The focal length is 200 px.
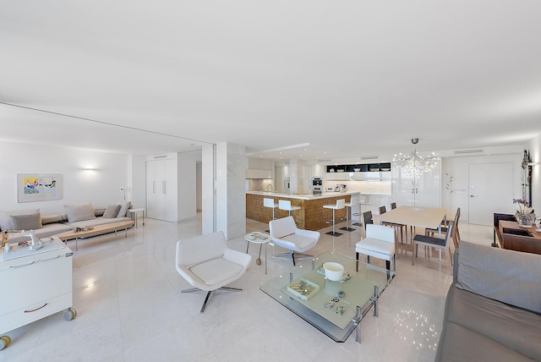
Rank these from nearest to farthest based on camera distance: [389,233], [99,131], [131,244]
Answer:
[389,233] < [99,131] < [131,244]

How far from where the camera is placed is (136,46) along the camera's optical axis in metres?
1.42

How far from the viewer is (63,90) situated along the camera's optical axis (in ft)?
7.06

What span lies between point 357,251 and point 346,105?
2.22m

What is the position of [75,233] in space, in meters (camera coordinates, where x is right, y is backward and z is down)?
(-4.24, -4.36, 1.13)

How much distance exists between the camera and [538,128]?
12.1 ft

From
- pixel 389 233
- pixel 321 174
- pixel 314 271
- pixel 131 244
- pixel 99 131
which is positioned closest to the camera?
pixel 314 271

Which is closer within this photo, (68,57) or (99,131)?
(68,57)

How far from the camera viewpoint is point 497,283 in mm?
1891

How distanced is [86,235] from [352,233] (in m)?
6.50

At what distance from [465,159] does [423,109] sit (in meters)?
5.89

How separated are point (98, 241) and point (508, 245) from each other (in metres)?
7.94

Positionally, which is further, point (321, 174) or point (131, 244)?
point (321, 174)

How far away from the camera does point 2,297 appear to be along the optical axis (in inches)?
73.0

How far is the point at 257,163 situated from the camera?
28.8 ft

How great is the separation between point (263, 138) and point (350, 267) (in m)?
3.15

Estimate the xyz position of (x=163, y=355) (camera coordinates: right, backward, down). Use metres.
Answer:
(-0.92, -1.73, 1.51)

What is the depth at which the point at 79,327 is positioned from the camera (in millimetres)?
2061

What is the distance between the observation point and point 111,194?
676 centimetres

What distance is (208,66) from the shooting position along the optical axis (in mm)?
1690

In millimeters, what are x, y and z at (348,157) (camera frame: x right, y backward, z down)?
(3293, -8445, -979)

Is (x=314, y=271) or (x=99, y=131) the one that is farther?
(x=99, y=131)

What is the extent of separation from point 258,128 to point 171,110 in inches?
60.2
